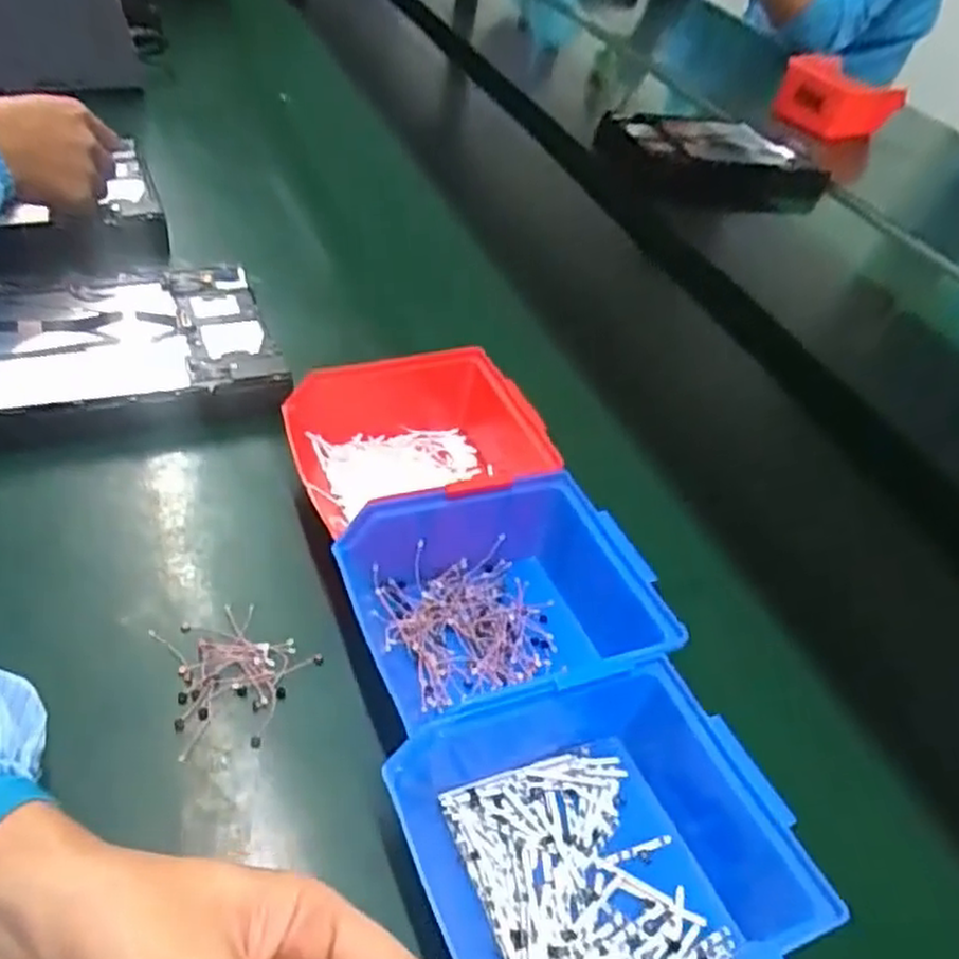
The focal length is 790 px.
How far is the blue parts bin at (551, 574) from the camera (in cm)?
40.2
